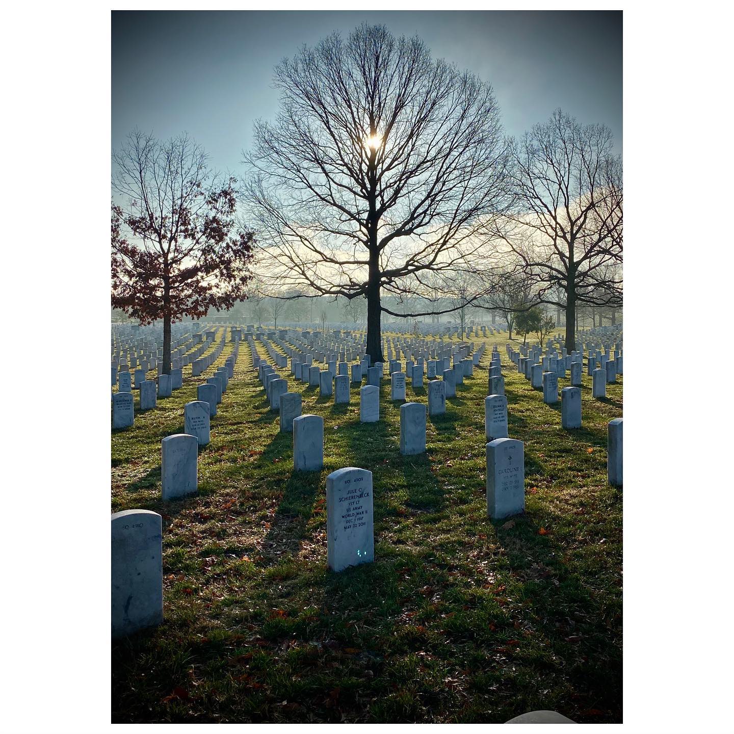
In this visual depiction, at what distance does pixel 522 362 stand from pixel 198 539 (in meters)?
15.2

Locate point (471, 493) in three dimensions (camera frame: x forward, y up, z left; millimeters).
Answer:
(5691, -1518, -1249)

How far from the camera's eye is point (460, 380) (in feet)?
50.2

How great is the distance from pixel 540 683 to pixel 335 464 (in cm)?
449

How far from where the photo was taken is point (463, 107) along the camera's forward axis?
16203mm

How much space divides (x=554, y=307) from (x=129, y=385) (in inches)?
2615

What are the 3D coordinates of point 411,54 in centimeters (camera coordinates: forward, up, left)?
(1492, 983, -139)

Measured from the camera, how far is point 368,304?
17750 millimetres

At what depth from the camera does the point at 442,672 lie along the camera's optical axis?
2.76 metres

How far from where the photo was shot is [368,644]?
3016 millimetres

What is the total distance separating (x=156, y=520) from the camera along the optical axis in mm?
3359

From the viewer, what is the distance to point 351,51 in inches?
594

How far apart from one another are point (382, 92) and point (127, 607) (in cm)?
1688

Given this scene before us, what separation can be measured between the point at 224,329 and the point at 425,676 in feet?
170

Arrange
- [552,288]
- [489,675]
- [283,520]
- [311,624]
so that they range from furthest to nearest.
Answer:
[552,288] → [283,520] → [311,624] → [489,675]

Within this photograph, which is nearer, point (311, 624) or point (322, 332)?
point (311, 624)

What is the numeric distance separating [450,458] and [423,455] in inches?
16.6

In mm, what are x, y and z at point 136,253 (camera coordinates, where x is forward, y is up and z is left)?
(16328, 3918, 7914)

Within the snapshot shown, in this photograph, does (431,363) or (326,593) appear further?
(431,363)

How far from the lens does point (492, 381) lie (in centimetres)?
1191

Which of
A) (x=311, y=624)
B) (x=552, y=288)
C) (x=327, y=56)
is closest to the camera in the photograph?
(x=311, y=624)

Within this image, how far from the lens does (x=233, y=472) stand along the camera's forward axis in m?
6.66

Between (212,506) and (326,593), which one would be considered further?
(212,506)
